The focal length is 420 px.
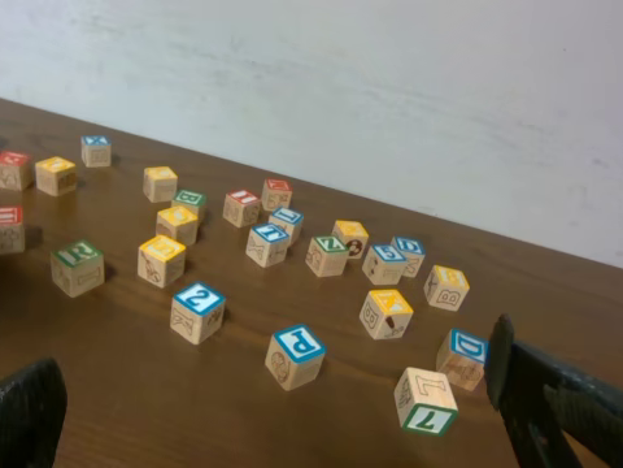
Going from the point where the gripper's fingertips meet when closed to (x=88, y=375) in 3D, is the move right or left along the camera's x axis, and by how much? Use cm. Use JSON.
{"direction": "left", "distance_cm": 13.8}

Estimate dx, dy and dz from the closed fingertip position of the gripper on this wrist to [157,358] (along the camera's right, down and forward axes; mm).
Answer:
(-101, 55, 199)

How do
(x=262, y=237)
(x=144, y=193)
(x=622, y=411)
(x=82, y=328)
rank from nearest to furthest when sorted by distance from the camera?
(x=622, y=411), (x=82, y=328), (x=262, y=237), (x=144, y=193)

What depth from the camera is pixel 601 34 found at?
49.7cm

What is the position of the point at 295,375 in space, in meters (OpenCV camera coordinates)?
(-0.012, 0.097, 0.291)

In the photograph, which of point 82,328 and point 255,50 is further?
point 255,50

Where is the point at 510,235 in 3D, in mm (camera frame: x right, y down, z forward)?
(279, 3, 623)

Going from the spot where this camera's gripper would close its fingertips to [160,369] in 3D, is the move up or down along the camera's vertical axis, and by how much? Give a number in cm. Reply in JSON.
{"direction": "down", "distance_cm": 6.1}

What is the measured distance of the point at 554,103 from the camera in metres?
0.535

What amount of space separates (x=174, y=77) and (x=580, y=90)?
20.29 inches

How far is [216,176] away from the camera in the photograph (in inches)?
22.45

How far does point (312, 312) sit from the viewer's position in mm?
380

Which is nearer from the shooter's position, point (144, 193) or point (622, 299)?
point (144, 193)

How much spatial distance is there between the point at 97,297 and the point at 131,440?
0.427 ft

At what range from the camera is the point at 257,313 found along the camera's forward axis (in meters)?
0.359

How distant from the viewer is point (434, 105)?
55.4 centimetres

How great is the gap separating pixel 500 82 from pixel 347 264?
29.6 centimetres

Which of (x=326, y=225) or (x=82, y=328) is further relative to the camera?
(x=326, y=225)

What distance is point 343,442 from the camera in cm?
27.8

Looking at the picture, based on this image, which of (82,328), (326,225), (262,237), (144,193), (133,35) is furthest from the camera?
(133,35)

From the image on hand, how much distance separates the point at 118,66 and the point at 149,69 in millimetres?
49

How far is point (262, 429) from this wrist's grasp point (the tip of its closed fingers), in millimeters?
199

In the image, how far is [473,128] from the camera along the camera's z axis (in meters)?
0.561

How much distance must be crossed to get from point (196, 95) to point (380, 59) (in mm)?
256

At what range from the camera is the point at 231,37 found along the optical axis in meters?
0.546

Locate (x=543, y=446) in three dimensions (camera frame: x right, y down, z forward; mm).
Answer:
(45, 41, 86)

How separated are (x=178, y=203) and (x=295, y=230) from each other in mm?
127
